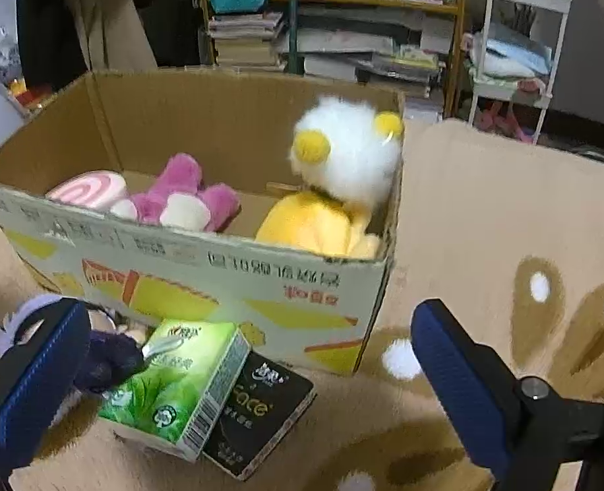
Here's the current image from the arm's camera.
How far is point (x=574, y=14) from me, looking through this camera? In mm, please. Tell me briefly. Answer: About 904mm from the camera.
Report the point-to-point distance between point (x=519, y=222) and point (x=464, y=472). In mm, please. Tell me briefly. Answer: Around 220mm.
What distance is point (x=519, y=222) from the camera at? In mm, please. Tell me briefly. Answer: Around 326mm.
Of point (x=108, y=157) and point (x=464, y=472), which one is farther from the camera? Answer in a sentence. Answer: The farther one is point (x=108, y=157).
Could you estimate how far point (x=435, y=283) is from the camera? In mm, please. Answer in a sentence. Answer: Its depth is about 285mm.
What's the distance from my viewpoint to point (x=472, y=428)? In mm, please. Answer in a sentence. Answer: I'd say 78mm.
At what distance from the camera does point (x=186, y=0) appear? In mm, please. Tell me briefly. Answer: Roughly 986mm.
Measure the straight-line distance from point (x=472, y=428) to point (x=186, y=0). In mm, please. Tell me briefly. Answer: Roughly 1228mm in a straight line.
